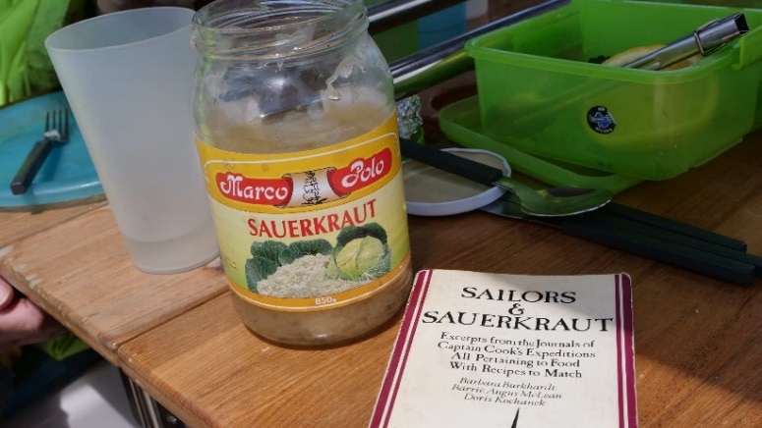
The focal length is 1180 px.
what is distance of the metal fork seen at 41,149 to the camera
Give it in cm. 86.0 centimetres or so.
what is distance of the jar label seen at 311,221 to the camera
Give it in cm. 58.8 centimetres or so.
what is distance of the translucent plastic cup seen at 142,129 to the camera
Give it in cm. 66.5 centimetres or so.
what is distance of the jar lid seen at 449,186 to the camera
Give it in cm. 76.2 centimetres or so.
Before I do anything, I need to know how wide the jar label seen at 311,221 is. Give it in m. Around 0.096 metres, I'd say.
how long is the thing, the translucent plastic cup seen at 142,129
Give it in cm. I'd guess 15.1 centimetres.
